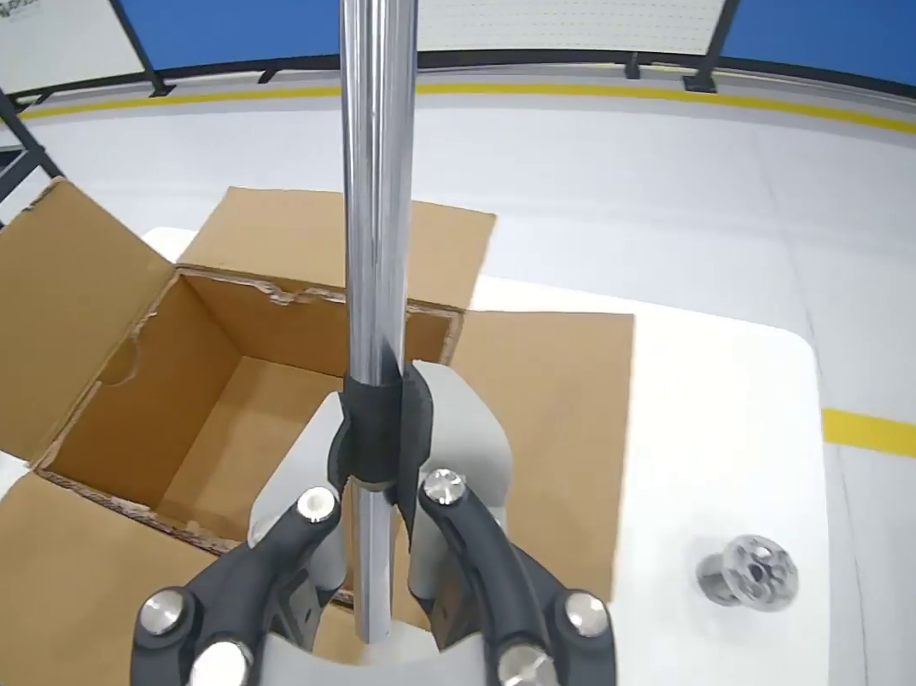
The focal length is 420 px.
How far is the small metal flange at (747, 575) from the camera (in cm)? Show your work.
Actual size ~ 5.5 cm
Opposite edges: (743, 606), (753, 535)
Size in pixels = sqrt((753 - 743)**2 + (606 - 535)**2) = 72 px
Distance = focal length * actual size / size in pixels = 420 * 5.5 / 72 = 32.1 cm
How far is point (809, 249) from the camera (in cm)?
124.9
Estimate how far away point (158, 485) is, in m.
0.458
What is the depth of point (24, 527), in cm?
29.6
